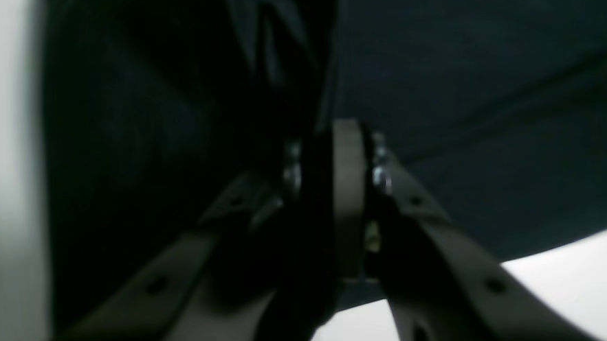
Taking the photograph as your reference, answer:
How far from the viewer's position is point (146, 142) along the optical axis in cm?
15.7

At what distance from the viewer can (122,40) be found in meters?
0.157

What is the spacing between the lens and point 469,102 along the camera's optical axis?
17.7cm

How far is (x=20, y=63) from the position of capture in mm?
188

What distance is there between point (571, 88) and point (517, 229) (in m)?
0.076

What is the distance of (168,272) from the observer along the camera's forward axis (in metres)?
0.068

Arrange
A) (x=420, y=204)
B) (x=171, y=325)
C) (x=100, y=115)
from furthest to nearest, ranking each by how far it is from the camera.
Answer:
1. (x=100, y=115)
2. (x=420, y=204)
3. (x=171, y=325)

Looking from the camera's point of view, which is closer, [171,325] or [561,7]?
[171,325]

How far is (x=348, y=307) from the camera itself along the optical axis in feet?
0.564

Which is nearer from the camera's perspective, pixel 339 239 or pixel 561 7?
pixel 339 239

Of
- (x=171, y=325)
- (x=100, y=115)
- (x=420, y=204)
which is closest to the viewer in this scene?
(x=171, y=325)

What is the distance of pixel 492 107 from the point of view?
0.176 m

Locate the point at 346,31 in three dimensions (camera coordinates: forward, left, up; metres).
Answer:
(0.182, -0.022, 0.070)

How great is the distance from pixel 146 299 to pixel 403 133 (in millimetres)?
141

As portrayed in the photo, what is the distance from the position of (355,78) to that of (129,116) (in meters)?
0.103

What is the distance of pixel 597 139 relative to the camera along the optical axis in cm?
17.6

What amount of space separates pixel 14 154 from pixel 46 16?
0.070 metres

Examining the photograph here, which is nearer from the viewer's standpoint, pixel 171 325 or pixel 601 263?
pixel 171 325

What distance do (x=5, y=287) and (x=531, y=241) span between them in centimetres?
24.5

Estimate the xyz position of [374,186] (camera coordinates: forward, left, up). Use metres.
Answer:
(0.092, -0.018, -0.004)

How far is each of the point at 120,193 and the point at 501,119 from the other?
176mm

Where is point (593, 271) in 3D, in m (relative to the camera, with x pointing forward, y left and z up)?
(0.172, -0.139, -0.049)

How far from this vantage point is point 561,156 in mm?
176
